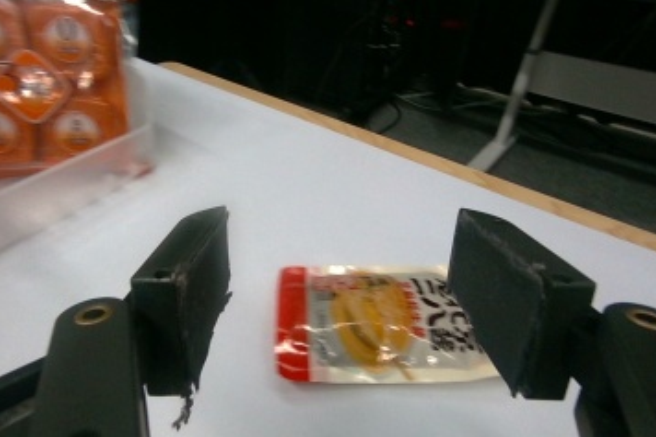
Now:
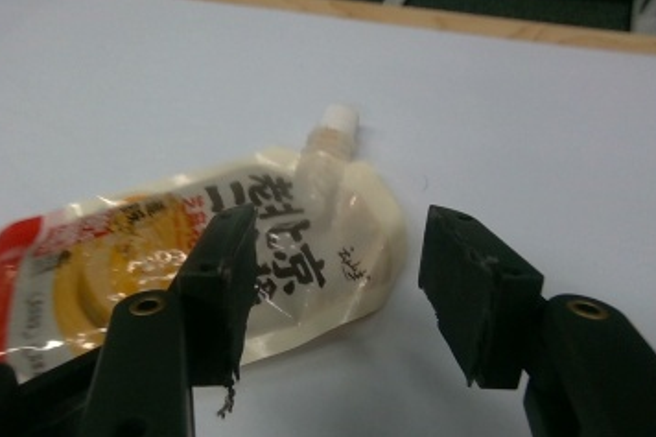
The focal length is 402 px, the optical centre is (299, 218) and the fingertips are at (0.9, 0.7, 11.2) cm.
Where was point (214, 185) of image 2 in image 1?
[415, 278]
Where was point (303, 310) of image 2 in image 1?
[469, 363]
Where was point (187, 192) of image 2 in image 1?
[398, 277]
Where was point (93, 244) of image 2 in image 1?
[348, 292]
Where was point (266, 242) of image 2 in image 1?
[450, 320]
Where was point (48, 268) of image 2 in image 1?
[325, 298]
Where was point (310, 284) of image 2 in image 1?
[473, 351]
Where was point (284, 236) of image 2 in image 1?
[460, 319]
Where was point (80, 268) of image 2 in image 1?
[345, 304]
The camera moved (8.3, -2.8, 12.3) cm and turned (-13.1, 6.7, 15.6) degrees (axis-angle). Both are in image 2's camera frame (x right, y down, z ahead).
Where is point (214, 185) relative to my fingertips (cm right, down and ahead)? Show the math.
Match in image 1: (415, 278)
Lens distortion: small
Without the rotation = (415, 278) rotated by (13.1, -6.7, -15.6) degrees = (365, 160)
Parallax in x = 365 - 214 = 151 px
Pixels from centre = 365 - 299 = 66 px
Depth = (focal length * move right - pixels from centre * move ahead) / parallax = (402 * 8.3 - 66 * 12.3) / 151 = (3336.6 - 811.8) / 151 = 2524.8 / 151 = 16.7 cm
Right of the camera = (x - centre x) * depth / focal length = (214 - 299) * 16.7 / 402 = -3.5 cm
Down from the camera = (y - centre y) * depth / focal length = (185 - 218) * 16.7 / 402 = -1.4 cm
Offset = (right, down, depth) - fingertips = (-3.5, -1.4, 16.7) - (0.9, 0.7, 11.2) = (-4.4, -2.1, 5.5) cm
Between the fingers? no
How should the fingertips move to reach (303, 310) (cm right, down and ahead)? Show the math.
Match in image 1: (469, 363)
Lens distortion: small
Without the rotation = (469, 363) rotated by (13.1, -6.7, -15.6) degrees = (428, 223)
Parallax in x = 428 - 303 = 125 px
Pixels from centre = 428 - 299 = 129 px
Depth = (focal length * move right - pixels from centre * move ahead) / parallax = (402 * 8.3 - 129 * 12.3) / 125 = (3336.6 - 1586.7) / 125 = 1749.9 / 125 = 14.0 cm
Right of the camera = (x - centre x) * depth / focal length = (303 - 299) * 14.0 / 402 = 0.1 cm
Down from the camera = (y - centre y) * depth / focal length = (310 - 218) * 14.0 / 402 = 3.2 cm
Offset = (right, down, depth) - fingertips = (0.1, 3.2, 14.0) - (0.9, 0.7, 11.2) = (-0.8, 2.5, 2.8) cm
Between the fingers? no
